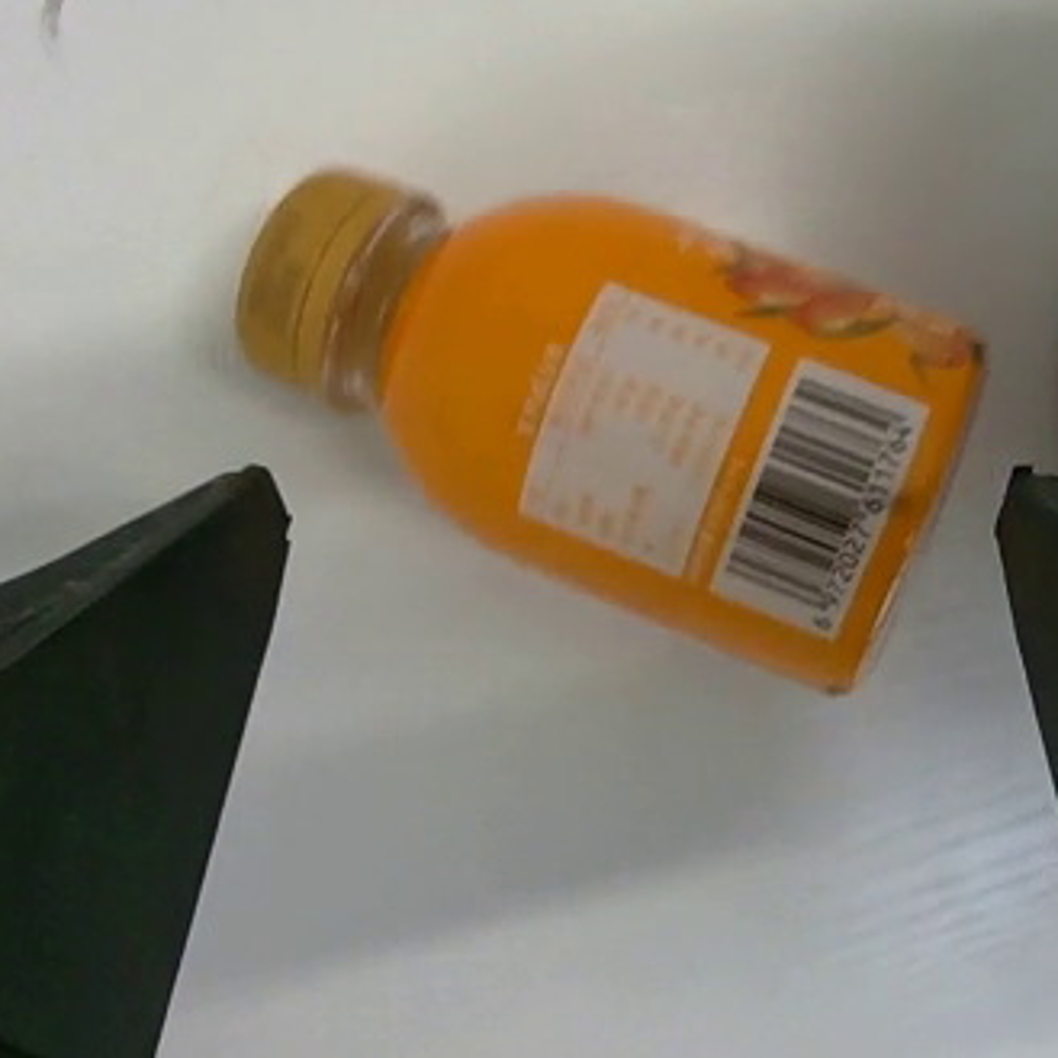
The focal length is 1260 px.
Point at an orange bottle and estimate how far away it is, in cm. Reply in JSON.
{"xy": [699, 426], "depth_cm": 17.0}
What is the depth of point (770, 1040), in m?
0.25
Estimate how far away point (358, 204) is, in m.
0.20
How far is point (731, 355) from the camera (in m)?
0.17
